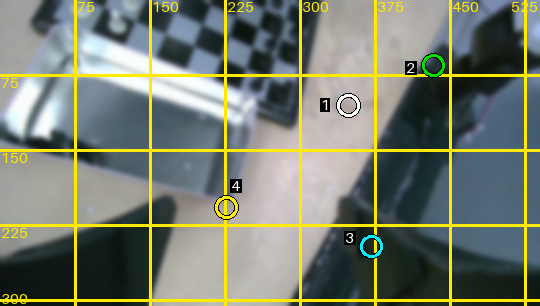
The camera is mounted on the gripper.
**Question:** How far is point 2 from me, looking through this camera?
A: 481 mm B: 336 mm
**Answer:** A

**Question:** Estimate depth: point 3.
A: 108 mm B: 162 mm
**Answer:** A

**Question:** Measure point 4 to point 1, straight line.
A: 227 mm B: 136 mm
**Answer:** A

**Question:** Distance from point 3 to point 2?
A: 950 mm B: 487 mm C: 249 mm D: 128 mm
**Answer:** B

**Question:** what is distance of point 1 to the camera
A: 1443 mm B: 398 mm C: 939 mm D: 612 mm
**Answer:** B

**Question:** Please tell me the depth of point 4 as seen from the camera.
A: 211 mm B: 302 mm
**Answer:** B

